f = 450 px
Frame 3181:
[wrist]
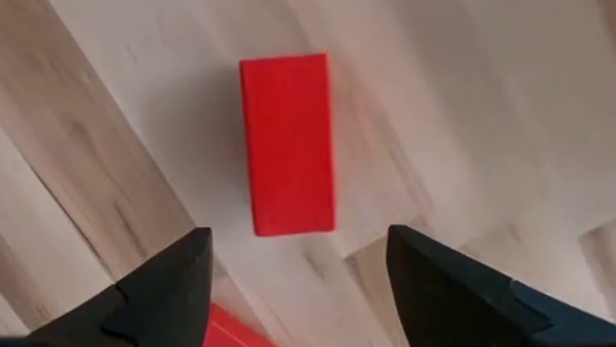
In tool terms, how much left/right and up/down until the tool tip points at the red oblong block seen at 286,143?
left by 0.3 centimetres and up by 1.2 centimetres
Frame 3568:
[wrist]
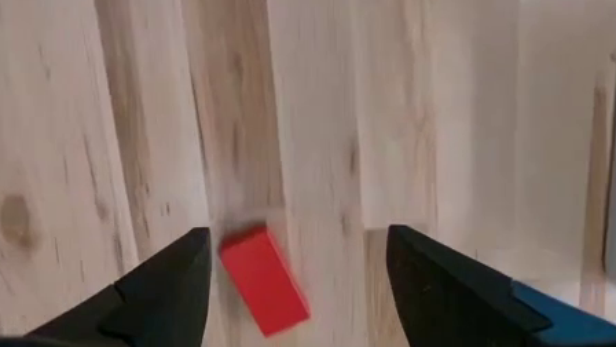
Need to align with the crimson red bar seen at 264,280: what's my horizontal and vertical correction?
left by 1.0 centimetres and down by 9.1 centimetres
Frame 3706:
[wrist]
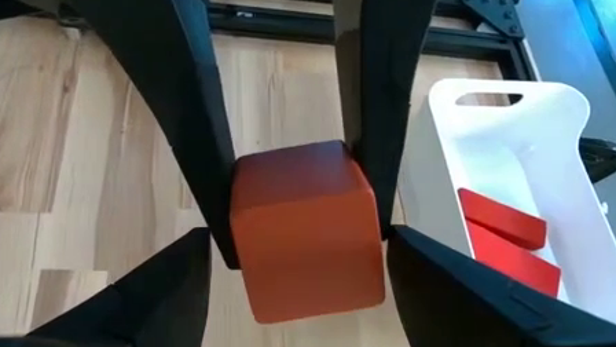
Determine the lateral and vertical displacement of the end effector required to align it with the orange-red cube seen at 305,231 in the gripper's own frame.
left by 0.1 centimetres and up by 0.6 centimetres
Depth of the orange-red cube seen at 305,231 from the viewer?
10.3 centimetres
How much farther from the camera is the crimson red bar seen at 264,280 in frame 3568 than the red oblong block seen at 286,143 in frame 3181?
10.3 centimetres
